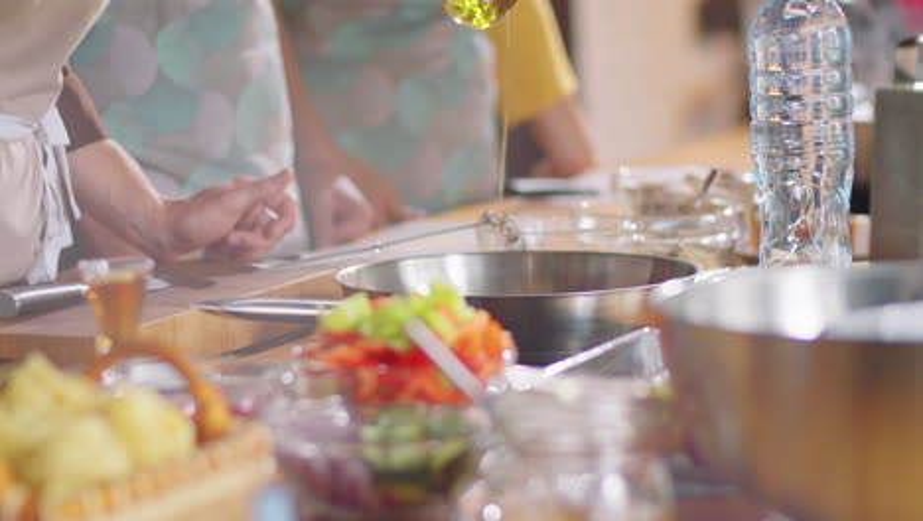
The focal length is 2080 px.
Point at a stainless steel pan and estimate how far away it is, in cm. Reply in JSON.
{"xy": [511, 295], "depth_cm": 157.6}
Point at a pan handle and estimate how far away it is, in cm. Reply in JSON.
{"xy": [269, 308], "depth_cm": 159.0}
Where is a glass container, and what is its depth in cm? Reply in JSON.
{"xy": [115, 297], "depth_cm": 146.0}
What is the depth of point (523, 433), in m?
1.140
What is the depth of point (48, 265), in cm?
192.5
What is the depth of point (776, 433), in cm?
114.6
